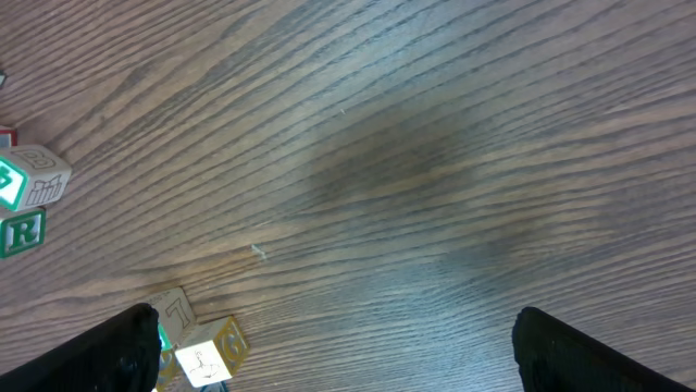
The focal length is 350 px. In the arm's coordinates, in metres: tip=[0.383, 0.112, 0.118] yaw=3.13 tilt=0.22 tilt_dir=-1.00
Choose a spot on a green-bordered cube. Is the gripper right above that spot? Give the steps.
Green-bordered cube: pixel (35, 172)
Where the gripper would land: (371, 203)
Offset right in the picture ≈ -0.207 m
Offset up in the picture ≈ 0.017 m
Picture right, in the arm's axes = (cos(yaw), sin(yaw)) = (cos(3.13), sin(3.13)) = (-1.000, 0.012)
Picture up, in the arm's axes = (-sin(yaw), cos(yaw)) = (-0.012, -1.000)
Move = offset right × picture right + offset up × picture up = -0.207 × (-1.000, 0.012) + 0.017 × (-0.012, -1.000) = (0.207, -0.019) m
Target = tip + move = (0.383, 0.112) + (0.207, -0.019) = (0.590, 0.093) m
Length of the move = √(0.207² + (-0.019)²) = 0.208 m
Lined up (within 0.02 m)? 0.208 ≥ 0.02, so no
